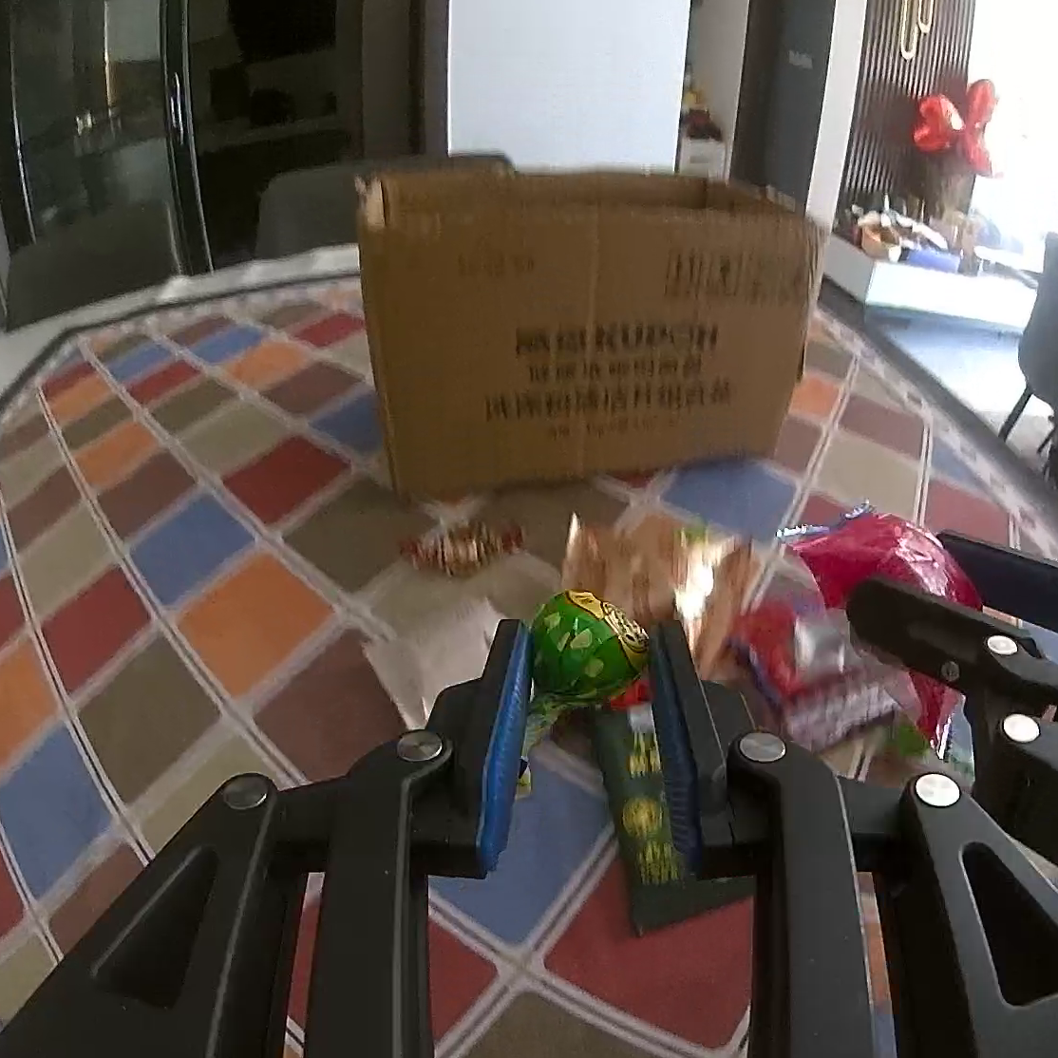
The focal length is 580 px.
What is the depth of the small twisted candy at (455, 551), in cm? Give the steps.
Real size ≈ 5.7 cm
Opposite edges: (416, 564), (523, 530)
Size in the image = sqrt((523 - 416)^2 + (564 - 530)^2) = 112 px
Depth = focal length * real size / size in the image = 580 * 5.7 / 112 = 29.5 cm
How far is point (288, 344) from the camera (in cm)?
46.1
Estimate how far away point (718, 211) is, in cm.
36.7
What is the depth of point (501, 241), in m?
0.229
